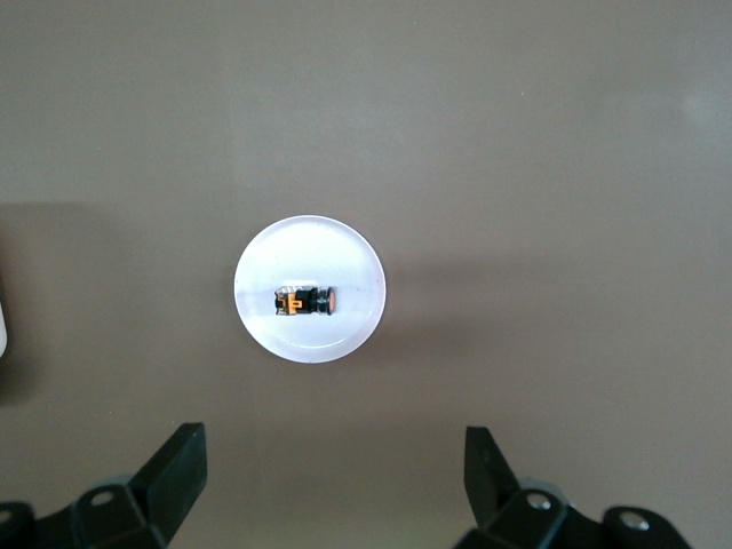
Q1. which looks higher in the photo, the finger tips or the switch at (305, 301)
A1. the switch at (305, 301)

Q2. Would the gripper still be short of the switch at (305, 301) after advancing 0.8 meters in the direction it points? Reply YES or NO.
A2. NO

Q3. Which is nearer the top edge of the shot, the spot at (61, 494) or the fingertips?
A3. the fingertips

